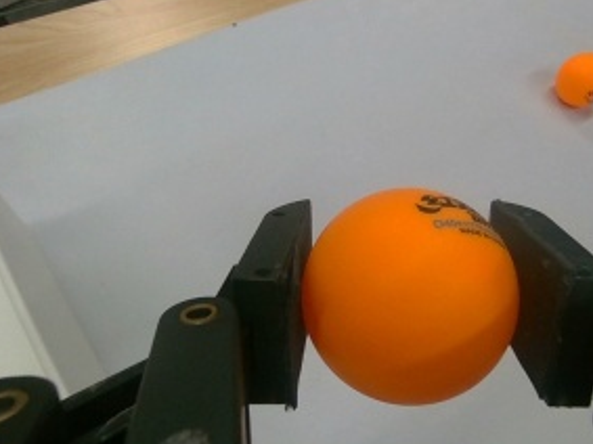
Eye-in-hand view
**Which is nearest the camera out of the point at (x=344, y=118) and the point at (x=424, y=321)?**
In the depth comparison of the point at (x=344, y=118) and the point at (x=424, y=321), the closer one is the point at (x=424, y=321).

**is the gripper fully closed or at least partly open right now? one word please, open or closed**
open

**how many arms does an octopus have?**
an octopus has eight arms.

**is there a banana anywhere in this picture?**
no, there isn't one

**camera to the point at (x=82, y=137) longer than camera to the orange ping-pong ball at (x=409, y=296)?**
Yes.

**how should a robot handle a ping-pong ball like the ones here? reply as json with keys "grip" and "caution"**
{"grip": "light, even pressure from both sides", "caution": "don't squeeze hard, the thin shell can dent or crack"}

